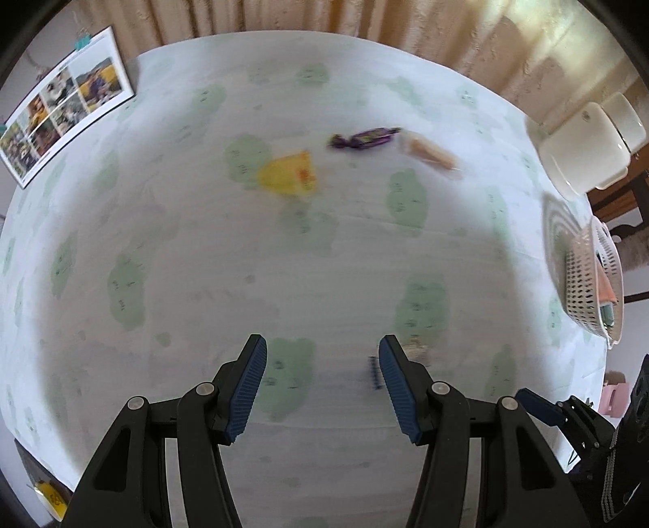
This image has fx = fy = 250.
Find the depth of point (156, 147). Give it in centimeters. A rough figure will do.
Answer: 20 cm
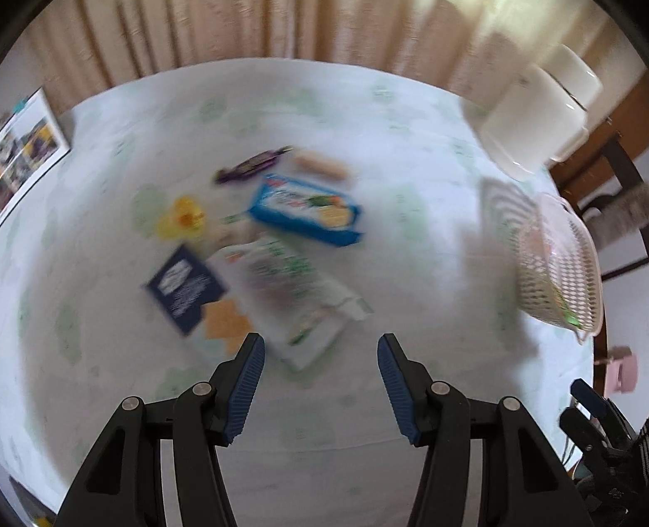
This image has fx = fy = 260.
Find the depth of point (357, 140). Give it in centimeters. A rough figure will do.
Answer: 28 cm
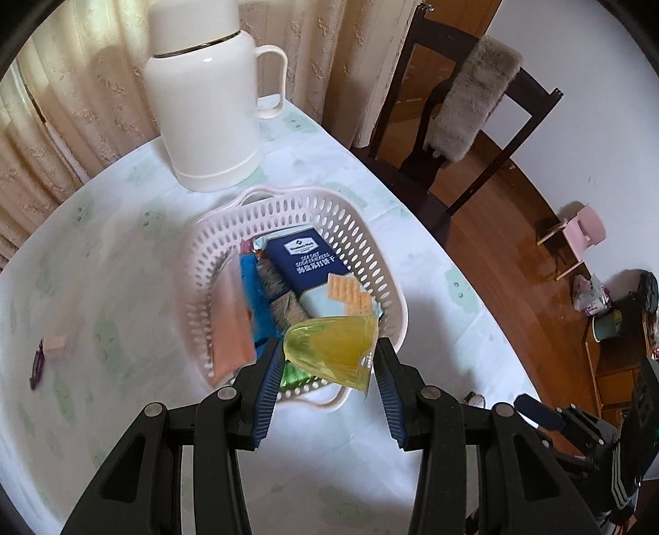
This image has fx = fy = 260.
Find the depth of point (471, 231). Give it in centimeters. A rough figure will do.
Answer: 129 cm
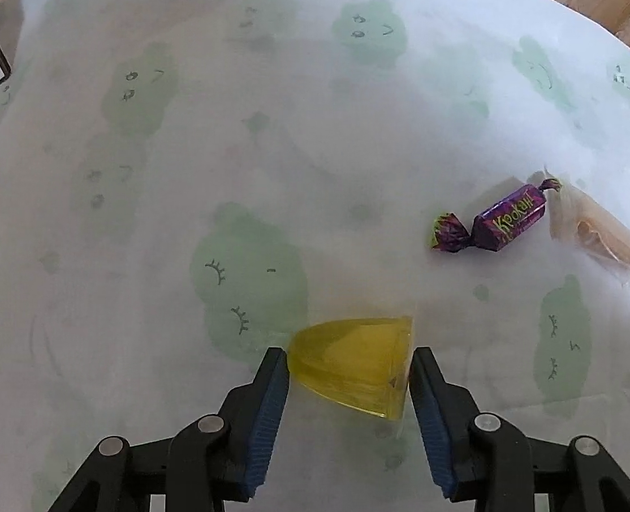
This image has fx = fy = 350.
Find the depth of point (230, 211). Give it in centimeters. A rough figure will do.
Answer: 14 cm
